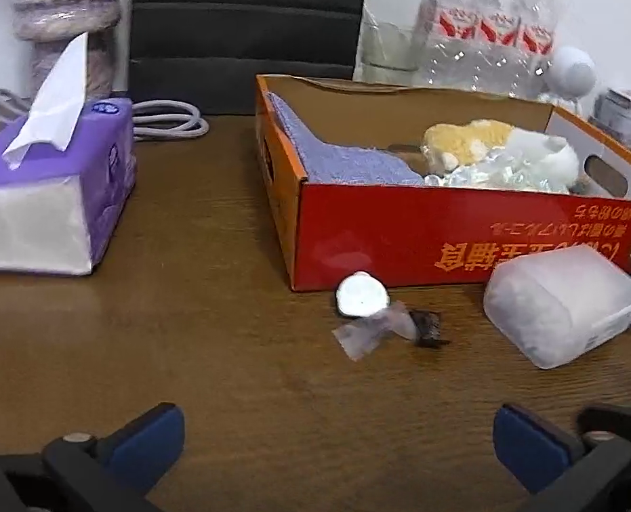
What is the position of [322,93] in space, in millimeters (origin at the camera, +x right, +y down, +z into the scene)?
(6, -152, 455)

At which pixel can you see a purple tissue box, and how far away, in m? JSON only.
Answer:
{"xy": [38, 209], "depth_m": 0.259}

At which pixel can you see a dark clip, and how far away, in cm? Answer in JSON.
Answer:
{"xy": [428, 328], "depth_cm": 27.1}

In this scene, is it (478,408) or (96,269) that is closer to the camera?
(478,408)

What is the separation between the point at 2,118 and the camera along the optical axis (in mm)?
435

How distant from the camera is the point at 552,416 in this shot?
0.232 meters

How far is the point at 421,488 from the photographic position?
195 mm

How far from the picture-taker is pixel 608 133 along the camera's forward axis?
70.8cm

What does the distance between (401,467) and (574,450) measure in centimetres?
12.2

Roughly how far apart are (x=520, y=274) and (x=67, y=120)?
27.7 centimetres

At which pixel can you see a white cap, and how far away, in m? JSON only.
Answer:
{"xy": [361, 295], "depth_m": 0.281}

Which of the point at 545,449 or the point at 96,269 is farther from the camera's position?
the point at 96,269

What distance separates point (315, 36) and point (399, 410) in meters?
0.436

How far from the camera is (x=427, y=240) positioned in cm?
28.9

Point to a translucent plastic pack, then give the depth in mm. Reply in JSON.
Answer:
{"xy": [563, 304], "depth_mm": 247}

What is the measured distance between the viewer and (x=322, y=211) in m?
0.265

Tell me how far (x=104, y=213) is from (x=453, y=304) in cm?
22.7

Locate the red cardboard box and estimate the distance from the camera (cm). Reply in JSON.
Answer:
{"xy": [478, 243], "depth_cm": 29.8}

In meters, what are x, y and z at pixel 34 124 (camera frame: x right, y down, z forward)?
(-0.166, -0.079, 0.260)

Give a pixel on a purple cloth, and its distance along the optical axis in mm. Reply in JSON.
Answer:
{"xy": [343, 162], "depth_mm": 367}

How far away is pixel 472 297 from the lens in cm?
30.9

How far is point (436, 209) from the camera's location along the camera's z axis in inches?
10.92

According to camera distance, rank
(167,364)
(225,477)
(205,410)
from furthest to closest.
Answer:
(167,364) → (205,410) → (225,477)
